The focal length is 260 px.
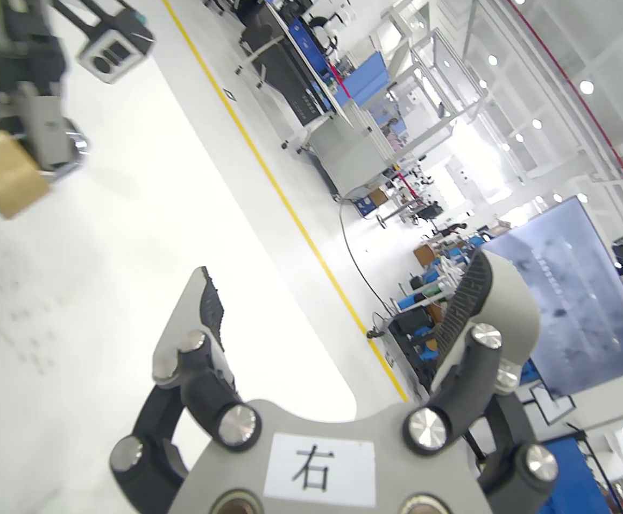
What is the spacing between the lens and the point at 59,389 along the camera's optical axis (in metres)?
0.228

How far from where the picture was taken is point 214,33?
2.977 meters

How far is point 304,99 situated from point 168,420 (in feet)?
11.039

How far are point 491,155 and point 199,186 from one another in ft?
21.086

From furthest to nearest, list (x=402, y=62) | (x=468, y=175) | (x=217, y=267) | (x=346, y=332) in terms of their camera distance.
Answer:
(x=468, y=175) → (x=402, y=62) → (x=346, y=332) → (x=217, y=267)

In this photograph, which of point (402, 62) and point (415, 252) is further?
point (415, 252)

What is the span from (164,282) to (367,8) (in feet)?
21.466

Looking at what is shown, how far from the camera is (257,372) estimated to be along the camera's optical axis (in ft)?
1.334

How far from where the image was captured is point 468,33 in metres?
4.676

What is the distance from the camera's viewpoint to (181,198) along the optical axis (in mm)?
454

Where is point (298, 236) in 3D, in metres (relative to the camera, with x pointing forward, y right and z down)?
(2.255, -0.106, -0.185)

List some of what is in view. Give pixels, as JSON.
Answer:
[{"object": "padlock", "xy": [7, 174]}]

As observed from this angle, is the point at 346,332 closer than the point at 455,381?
No

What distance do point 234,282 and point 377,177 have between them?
11.134 feet

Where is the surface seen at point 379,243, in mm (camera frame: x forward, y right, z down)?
(4097, 1111, -226)

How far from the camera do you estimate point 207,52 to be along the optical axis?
8.493 ft

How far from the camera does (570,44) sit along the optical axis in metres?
3.213

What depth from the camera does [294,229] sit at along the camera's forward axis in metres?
2.259
